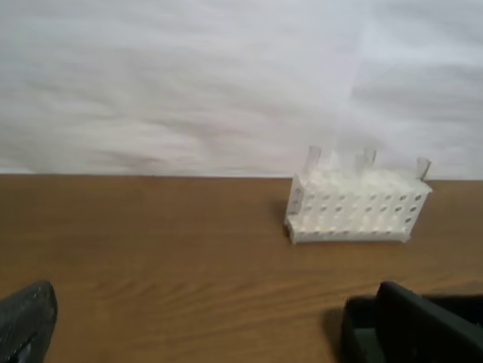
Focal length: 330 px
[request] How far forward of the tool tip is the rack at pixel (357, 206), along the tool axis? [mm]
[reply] Roughly 318 millimeters
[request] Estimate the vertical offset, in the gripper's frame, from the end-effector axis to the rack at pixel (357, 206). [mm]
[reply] 152 millimeters down
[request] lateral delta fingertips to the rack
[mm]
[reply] 189 millimeters to the right
